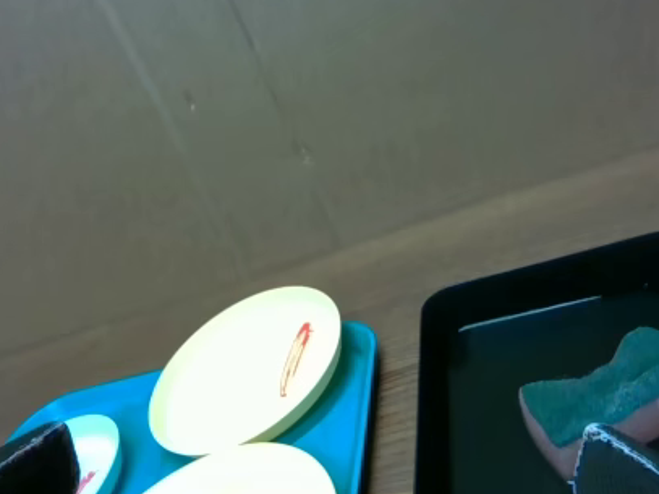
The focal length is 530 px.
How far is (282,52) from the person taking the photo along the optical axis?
1.891 feet

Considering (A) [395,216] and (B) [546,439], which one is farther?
(A) [395,216]

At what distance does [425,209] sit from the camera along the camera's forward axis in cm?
62.7

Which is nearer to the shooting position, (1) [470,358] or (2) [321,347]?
(1) [470,358]

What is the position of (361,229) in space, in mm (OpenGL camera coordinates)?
(40, 22, -651)

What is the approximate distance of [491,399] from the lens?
0.333 meters

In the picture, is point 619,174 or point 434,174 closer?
point 619,174

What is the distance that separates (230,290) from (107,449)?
0.275 metres

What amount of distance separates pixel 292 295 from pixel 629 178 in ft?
1.156

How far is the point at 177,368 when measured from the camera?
0.493 metres

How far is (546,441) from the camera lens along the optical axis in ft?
0.889

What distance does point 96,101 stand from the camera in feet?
2.088

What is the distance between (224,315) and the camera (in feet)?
1.728

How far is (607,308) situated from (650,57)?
12.05 inches

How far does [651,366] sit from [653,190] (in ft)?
0.898

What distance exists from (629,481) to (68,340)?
2.732ft

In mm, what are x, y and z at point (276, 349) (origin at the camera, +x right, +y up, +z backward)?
(-49, -93, -477)

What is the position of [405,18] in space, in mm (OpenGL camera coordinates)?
(78, 233, -543)

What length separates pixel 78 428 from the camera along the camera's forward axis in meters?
0.494

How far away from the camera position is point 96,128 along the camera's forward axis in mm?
651

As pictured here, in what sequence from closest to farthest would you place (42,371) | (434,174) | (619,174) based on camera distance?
(619,174), (434,174), (42,371)

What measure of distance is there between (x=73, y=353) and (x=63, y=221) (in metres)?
0.185

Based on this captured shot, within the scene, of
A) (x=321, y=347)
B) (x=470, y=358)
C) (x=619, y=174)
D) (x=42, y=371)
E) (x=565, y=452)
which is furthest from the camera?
(x=42, y=371)
